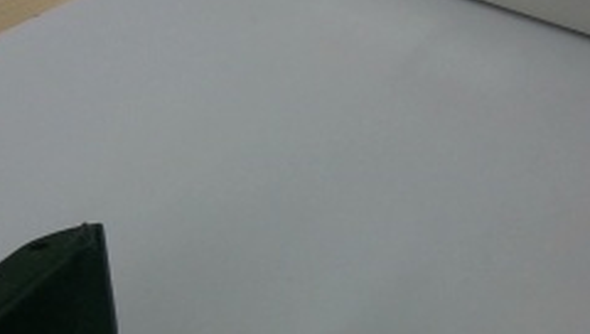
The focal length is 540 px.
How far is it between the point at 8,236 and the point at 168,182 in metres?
0.07

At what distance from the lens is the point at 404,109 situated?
0.962 feet

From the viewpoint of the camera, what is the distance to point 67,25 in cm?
36.2

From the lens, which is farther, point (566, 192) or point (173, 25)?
point (173, 25)

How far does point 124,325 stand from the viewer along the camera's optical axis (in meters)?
0.20

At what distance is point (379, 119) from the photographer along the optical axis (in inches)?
11.35

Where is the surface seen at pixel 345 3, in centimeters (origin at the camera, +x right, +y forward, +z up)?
(3.6, 37.9, 11.4)

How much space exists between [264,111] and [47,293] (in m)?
0.23

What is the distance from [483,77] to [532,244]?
123 millimetres

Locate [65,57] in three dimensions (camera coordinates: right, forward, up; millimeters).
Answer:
(-138, 335, 65)

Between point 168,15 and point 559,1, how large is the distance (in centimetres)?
25.1

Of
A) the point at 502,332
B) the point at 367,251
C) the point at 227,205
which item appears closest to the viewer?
the point at 502,332

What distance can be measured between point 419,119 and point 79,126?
7.07 inches

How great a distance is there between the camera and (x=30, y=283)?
7.2cm

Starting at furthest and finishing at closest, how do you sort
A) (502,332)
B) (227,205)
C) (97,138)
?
(97,138) → (227,205) → (502,332)

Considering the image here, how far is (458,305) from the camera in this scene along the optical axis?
204 mm

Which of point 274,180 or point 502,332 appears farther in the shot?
point 274,180

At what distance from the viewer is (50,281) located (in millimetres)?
74

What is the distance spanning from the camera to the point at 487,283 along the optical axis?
0.21 m

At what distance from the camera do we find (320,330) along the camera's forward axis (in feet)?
0.65

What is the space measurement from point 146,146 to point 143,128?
0.01 metres

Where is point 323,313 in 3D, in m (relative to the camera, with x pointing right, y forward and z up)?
(0.011, 0.204, -0.057)

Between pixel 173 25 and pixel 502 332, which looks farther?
pixel 173 25
